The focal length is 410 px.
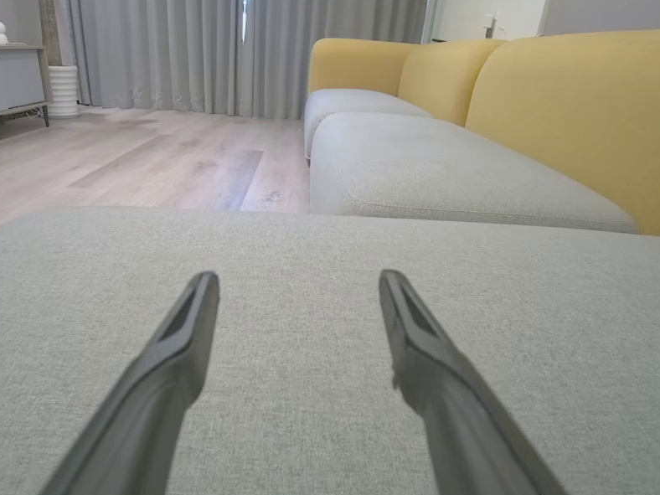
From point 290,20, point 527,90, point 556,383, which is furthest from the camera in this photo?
point 290,20

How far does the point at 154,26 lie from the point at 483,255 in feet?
12.35

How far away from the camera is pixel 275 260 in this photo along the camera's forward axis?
0.36 m

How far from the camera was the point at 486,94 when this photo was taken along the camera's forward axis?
59.83 inches

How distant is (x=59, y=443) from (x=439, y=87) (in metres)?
2.08

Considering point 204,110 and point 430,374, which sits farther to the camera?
point 204,110

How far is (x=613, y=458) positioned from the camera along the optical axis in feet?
0.72

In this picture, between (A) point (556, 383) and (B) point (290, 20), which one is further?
(B) point (290, 20)

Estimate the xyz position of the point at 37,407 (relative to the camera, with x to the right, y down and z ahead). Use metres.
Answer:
(-0.156, 0.086, 0.202)

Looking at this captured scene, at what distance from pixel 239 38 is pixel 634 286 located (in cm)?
360.6

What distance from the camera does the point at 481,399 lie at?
0.07m

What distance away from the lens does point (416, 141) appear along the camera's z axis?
1.04 metres

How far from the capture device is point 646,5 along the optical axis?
1224mm

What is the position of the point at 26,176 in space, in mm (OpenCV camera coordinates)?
(-1290, -305, 1619)

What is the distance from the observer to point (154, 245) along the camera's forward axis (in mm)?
372

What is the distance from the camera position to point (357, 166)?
33.48 inches

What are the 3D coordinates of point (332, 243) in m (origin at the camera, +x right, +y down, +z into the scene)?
(0.001, -0.004, 0.409)

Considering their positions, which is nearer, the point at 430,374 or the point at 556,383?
the point at 430,374

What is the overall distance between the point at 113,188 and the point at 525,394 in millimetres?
1687

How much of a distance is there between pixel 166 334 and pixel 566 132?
3.913ft

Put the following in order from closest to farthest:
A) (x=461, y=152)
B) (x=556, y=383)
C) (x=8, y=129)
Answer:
(x=556, y=383) < (x=461, y=152) < (x=8, y=129)

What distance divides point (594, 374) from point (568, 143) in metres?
0.94

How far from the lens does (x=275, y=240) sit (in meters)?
0.40
